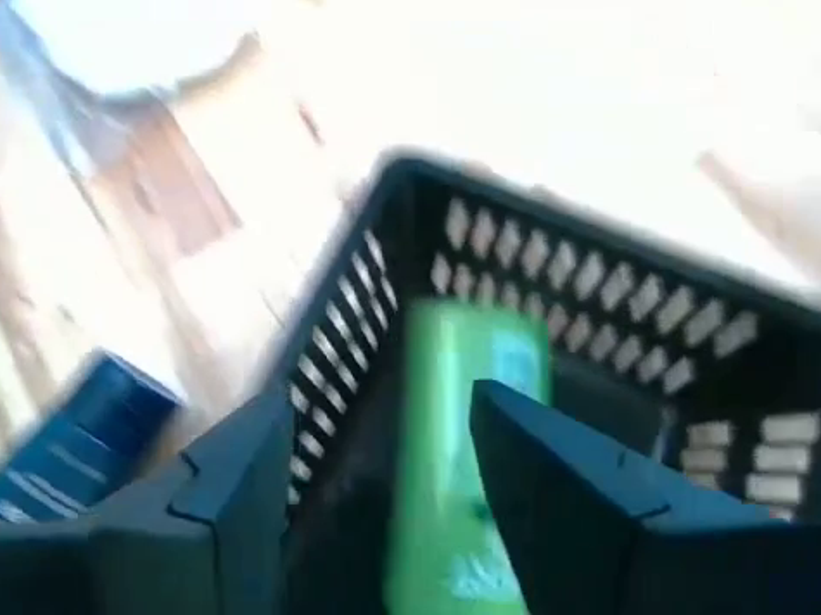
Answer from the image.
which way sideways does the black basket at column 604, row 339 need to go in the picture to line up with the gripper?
Left.
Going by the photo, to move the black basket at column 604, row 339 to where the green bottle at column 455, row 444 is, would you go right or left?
Left.
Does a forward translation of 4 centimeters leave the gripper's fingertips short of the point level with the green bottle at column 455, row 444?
No.
